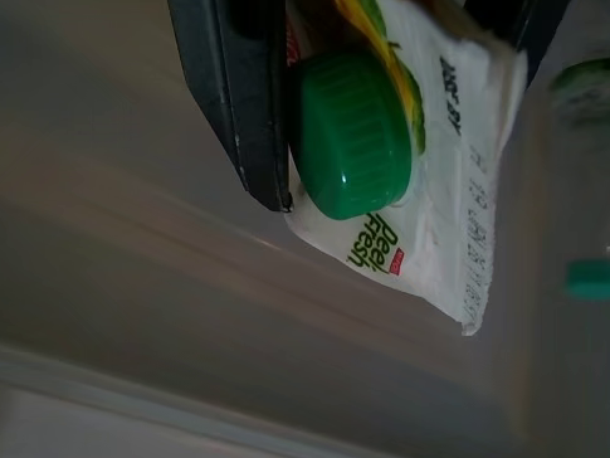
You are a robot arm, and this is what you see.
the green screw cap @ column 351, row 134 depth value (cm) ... 7.4
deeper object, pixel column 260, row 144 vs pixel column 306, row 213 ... pixel column 306, row 213
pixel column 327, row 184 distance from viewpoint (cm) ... 8.1
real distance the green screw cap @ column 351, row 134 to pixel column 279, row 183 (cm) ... 2.1
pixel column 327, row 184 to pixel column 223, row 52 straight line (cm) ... 2.5
